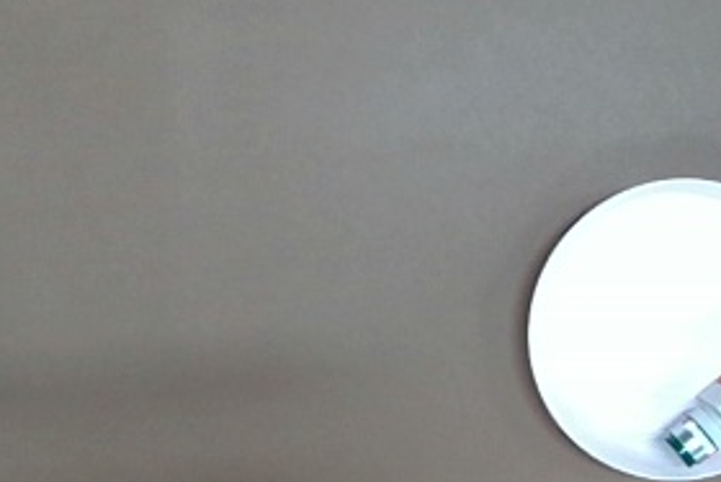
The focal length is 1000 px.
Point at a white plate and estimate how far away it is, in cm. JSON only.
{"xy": [683, 282], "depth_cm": 61.2}
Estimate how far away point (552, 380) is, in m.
0.614
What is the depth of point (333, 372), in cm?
62.5
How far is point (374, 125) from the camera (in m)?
0.608
